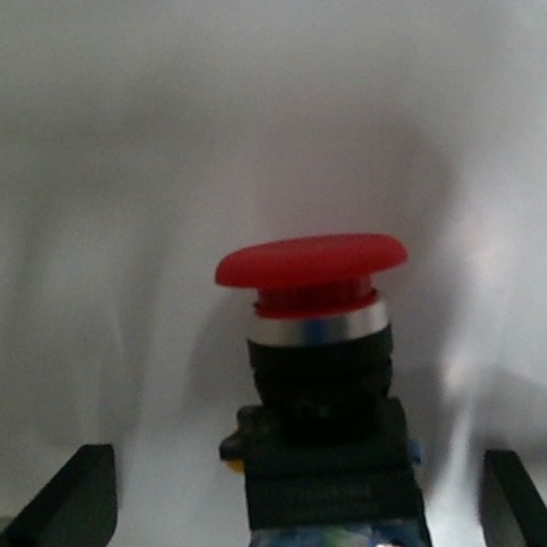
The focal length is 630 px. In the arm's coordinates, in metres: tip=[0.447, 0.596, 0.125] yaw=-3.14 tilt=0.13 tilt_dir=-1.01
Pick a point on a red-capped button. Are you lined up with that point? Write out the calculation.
Red-capped button: at (312, 275)
Going straight down, the gripper lands at: (305, 464)
Gap right in the picture ≈ 0.007 m
Gap up in the picture ≈ 0.052 m
Picture right, in the arm's axes = (cos(yaw), sin(yaw)) = (cos(-3.14), sin(-3.14)) = (-1.000, -0.002)
Picture up, in the arm's axes = (-sin(yaw), cos(yaw)) = (0.002, -1.000)
Move = gap right × picture right + gap up × picture up = 0.007 × (-1.000, -0.002) + 0.052 × (0.002, -1.000) = (-0.007, -0.052) m
Goal = tip + move = (0.447, 0.596) + (-0.007, -0.052) = (0.440, 0.544) m
Length of the move = √((-0.007)² + (-0.052)²) = 0.052 m
Lined up (within 0.02 m)? 0.052 ≥ 0.02, so no
